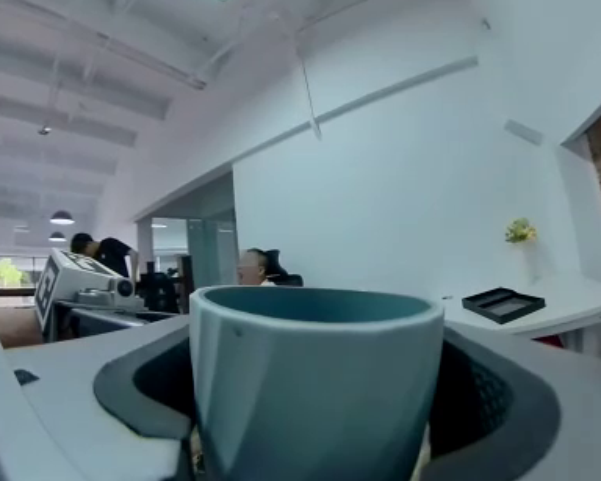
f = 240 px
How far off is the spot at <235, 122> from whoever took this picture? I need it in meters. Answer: I'd estimate 2.11 m.
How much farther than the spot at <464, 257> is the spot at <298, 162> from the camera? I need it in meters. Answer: The spot at <298, 162> is farther by 0.61 m.
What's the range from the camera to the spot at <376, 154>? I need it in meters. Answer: Looks like 1.40 m.
